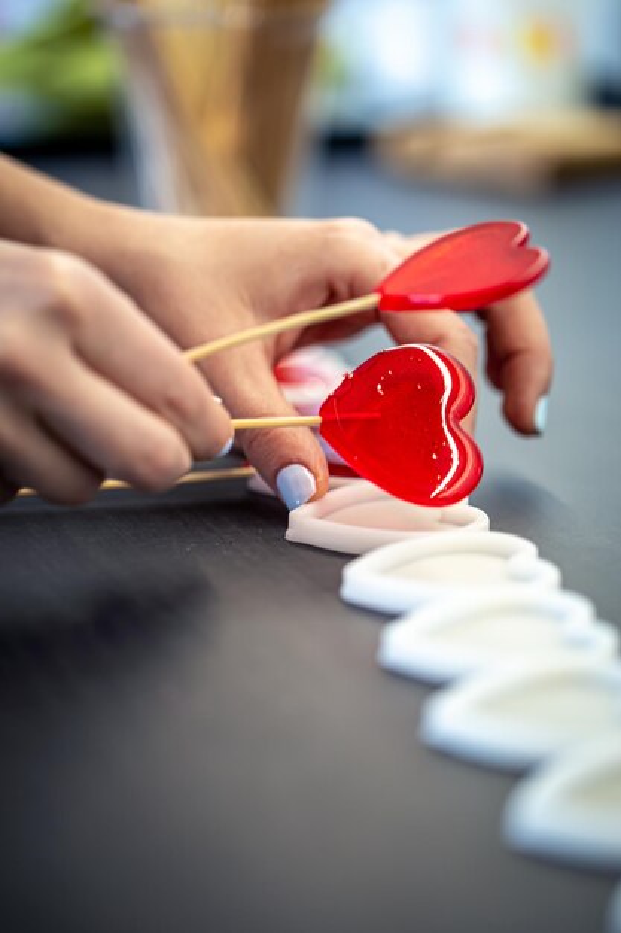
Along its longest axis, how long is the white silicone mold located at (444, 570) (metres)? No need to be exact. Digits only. 0.05
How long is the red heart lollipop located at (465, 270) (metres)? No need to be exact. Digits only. 0.05
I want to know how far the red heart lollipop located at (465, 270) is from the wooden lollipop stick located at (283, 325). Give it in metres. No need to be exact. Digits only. 0.06
